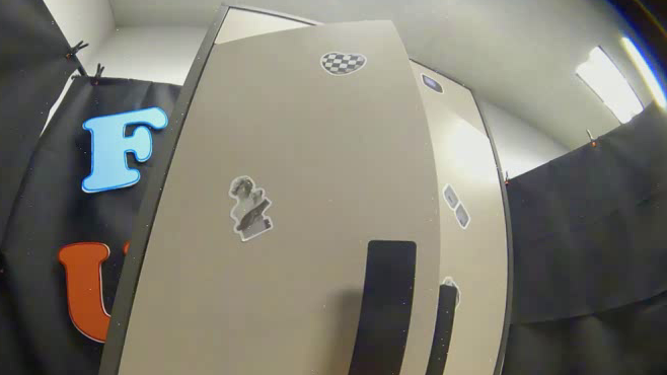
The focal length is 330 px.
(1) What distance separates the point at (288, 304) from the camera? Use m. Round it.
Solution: approx. 0.22 metres
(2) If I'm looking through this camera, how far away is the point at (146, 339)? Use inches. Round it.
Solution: approx. 8 inches
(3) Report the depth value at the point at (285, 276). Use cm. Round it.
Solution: approx. 23 centimetres
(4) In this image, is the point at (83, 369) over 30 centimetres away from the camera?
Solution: yes
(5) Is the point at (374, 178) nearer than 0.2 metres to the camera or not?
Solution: no
